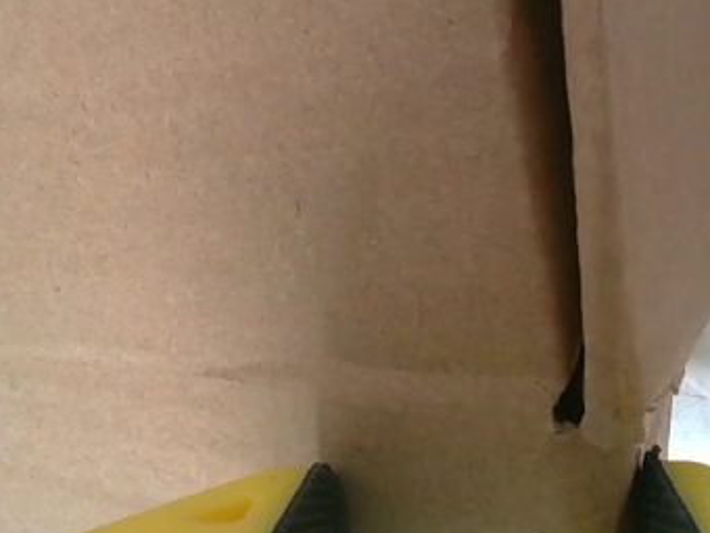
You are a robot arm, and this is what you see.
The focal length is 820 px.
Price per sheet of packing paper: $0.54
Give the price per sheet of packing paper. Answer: $0.54
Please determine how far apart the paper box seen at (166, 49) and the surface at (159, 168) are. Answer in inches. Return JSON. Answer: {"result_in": 0.6}
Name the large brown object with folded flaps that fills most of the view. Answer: a cardboard box
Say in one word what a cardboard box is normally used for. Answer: packaging
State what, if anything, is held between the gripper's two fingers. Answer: nothing
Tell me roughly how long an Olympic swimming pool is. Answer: An Olympic swimming pool is 50 metres long.
